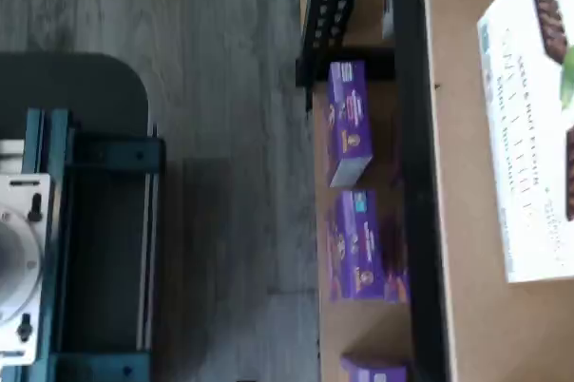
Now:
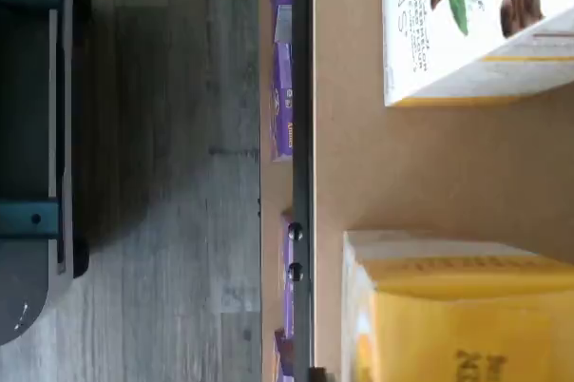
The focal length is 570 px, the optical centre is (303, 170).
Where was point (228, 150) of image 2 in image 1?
[285, 290]
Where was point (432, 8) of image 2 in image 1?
[568, 220]
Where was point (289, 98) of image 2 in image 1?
[354, 243]
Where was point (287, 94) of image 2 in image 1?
[352, 240]
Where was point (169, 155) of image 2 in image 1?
[229, 297]
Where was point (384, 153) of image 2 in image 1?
[512, 324]
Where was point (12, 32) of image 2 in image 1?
[110, 194]
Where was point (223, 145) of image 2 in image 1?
[280, 286]
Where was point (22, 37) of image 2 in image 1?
[118, 198]
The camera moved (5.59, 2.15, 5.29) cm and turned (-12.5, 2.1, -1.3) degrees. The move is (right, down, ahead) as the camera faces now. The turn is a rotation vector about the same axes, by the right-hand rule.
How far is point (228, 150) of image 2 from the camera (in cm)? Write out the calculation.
Match in image 1: (285, 290)
Lens distortion: small
Without the rotation = (285, 290) rotated by (12.5, -2.1, 1.3) degrees = (263, 163)
Parallax in x = 263 - 228 = 35 px
Pixels from centre = 263 - 303 = -40 px
Depth = (focal length × move right - pixels from centre × move ahead) / parallax = (570 × 5.59 - (-40) × 5.29) / 35 = (3186.3 - (-211.6)) / 35 = 3397.9 / 35 = 97.1 cm
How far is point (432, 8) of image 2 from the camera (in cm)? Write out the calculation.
Match in image 1: (568, 220)
Lens distortion: small
Without the rotation = (568, 220) rotated by (12.5, -2.1, 1.3) degrees = (544, 101)
Parallax in x = 544 - 432 = 112 px
Pixels from centre = 544 - 303 = 241 px
Depth = (focal length × move right - pixels from centre × move ahead) / parallax = (570 × 5.59 - 241 × 5.29) / 112 = (3186.3 - 1274.89) / 112 = 1911.41 / 112 = 17.1 cm
